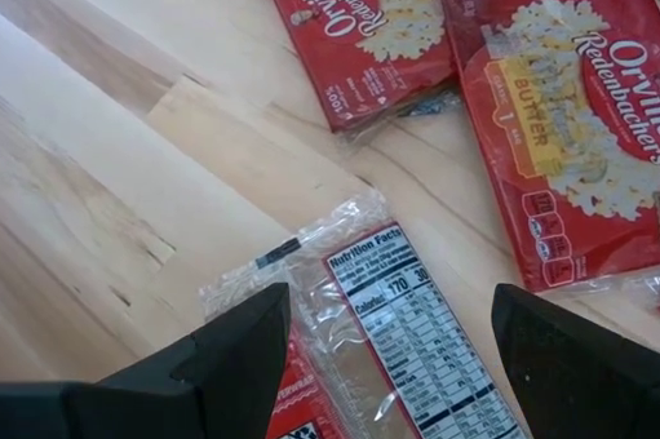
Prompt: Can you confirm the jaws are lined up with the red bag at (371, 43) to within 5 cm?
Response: No.

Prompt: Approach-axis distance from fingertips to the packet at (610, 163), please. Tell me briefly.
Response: 9.1 cm in the pointing direction.

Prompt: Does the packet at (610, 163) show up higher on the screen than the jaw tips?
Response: Yes.

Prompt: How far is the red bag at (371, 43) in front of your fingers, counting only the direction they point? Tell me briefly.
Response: Around 15.9 cm forward.

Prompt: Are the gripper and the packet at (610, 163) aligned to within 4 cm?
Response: No.

